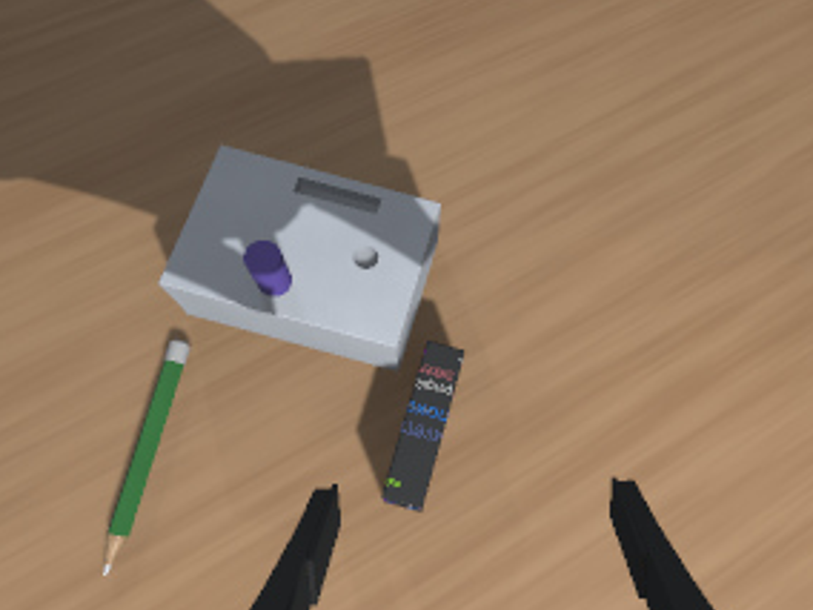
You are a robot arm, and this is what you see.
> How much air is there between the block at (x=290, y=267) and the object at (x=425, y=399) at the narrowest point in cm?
1.0 centimetres
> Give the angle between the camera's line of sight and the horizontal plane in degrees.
70°
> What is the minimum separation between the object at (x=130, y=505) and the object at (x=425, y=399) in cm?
9.0 centimetres
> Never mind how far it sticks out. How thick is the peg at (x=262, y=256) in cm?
1.3 centimetres
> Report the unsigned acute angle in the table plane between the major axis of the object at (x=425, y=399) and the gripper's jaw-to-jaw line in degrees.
74°
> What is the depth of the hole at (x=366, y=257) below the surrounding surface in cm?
0.5 centimetres
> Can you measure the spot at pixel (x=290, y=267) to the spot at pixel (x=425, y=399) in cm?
7.1 centimetres
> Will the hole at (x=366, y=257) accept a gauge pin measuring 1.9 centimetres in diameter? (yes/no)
no
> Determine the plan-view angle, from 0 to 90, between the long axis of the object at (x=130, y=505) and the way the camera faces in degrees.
13°
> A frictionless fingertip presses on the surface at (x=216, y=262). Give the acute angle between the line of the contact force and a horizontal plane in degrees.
90°
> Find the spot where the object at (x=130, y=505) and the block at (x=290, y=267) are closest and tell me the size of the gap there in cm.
1.3 centimetres
